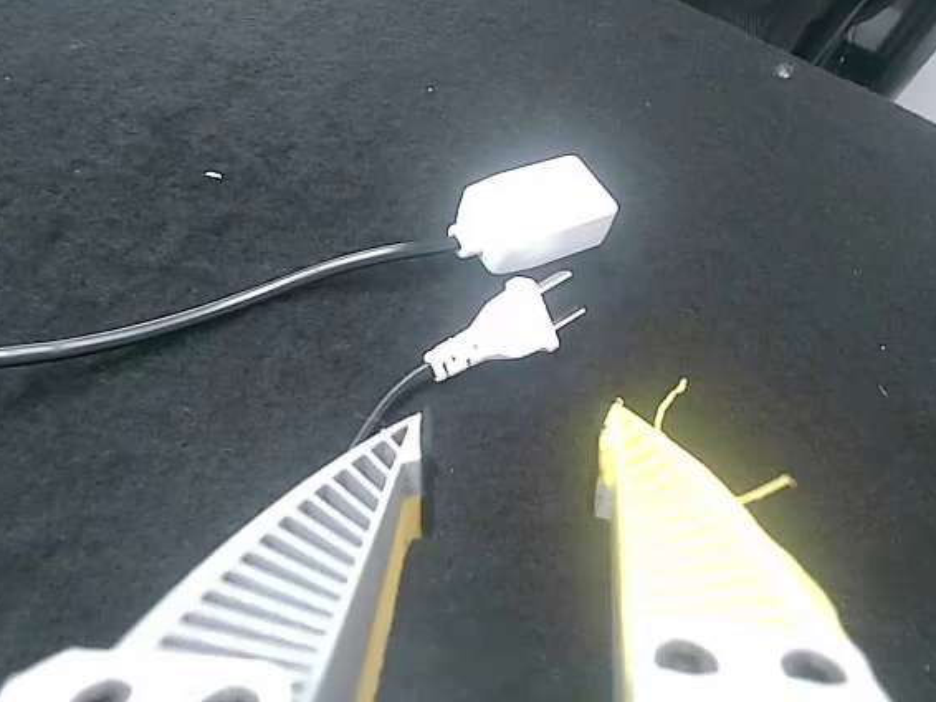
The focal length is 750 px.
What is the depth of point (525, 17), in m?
0.332
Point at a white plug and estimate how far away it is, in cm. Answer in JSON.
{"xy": [536, 214], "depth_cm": 23.7}
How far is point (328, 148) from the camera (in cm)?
25.4
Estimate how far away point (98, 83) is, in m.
0.243
